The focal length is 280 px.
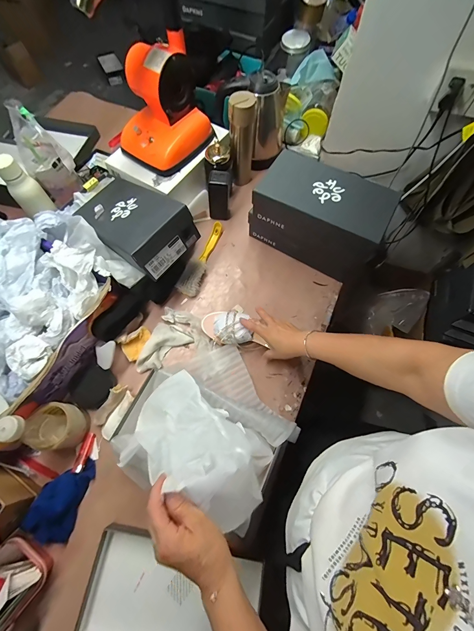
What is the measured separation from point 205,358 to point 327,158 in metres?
0.739

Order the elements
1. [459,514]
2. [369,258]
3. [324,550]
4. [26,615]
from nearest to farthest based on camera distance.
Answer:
[459,514], [324,550], [26,615], [369,258]

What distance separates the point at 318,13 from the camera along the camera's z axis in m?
0.868

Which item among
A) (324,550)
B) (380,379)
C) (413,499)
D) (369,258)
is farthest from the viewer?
(369,258)

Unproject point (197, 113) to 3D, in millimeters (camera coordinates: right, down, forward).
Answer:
(-104, -535, 747)

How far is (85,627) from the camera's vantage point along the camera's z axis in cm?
48.4

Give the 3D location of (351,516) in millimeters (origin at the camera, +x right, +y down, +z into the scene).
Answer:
(128, 225, 317)

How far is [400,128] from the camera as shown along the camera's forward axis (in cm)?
71.7

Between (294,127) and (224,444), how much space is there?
0.952 meters

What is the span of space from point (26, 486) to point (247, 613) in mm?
492

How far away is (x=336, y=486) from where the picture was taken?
366mm

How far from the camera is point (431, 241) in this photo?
1.051 metres

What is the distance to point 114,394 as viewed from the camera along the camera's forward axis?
0.618m

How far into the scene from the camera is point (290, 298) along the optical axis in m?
0.748

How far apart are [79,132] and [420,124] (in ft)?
3.330

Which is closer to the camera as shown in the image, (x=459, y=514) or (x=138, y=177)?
(x=459, y=514)

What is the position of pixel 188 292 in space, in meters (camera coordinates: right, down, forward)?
(-0.126, -0.059, 0.734)

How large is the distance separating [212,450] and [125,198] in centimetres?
59.0

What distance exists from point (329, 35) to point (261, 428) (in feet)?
4.093

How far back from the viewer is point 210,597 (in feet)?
1.013

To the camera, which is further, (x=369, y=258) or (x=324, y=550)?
(x=369, y=258)

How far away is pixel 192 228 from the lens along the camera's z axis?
64.1 centimetres

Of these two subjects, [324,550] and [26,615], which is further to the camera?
[26,615]
